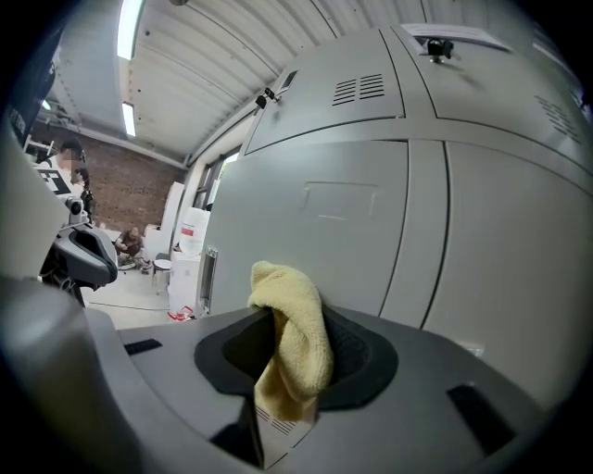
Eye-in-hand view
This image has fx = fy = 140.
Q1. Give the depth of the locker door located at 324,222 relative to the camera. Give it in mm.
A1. 116 mm

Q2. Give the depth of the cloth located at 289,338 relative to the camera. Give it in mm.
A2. 79 mm

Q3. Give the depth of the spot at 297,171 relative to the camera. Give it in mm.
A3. 143 mm

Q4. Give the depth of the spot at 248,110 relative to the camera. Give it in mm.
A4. 1403 mm

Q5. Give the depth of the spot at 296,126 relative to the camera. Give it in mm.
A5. 172 mm

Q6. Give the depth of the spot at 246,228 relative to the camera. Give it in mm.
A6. 169 mm

